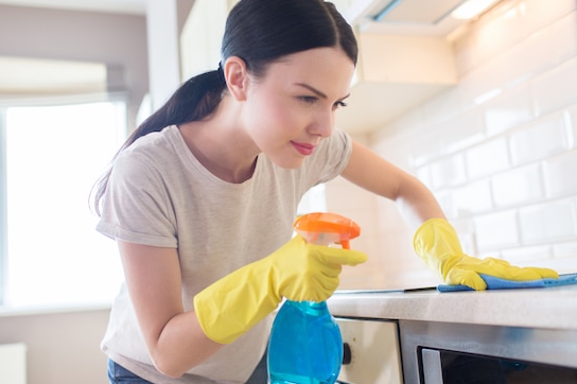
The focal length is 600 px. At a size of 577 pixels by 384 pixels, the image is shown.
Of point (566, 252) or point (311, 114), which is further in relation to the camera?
point (566, 252)

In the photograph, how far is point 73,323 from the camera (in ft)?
11.1

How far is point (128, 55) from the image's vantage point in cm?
382

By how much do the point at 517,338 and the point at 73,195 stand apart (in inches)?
135

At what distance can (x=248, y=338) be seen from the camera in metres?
1.12

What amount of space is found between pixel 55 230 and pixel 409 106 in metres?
2.62

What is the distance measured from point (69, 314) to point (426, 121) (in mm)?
2528

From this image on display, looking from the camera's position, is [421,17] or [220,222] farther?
[421,17]

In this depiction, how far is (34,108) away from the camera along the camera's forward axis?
370cm

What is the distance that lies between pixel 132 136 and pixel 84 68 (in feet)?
9.41

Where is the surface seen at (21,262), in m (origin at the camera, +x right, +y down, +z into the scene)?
(-1.61, 0.43, 3.56)

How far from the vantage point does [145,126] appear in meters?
1.10

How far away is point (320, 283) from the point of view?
0.73 m

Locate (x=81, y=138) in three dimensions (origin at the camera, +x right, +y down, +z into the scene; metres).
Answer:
(-1.32, -0.34, 3.77)

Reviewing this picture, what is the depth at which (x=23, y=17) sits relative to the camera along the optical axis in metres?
3.67

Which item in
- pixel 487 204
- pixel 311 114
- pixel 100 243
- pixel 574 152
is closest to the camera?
pixel 311 114

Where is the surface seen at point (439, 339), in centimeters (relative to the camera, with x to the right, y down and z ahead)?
(19, 18, 74)

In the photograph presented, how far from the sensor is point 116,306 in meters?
1.15

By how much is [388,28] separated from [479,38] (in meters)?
0.23

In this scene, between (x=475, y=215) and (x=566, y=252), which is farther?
(x=475, y=215)

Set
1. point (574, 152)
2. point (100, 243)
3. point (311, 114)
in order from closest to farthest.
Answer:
point (311, 114)
point (574, 152)
point (100, 243)

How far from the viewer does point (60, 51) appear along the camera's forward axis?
3.70 m

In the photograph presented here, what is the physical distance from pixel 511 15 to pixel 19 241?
3.14m
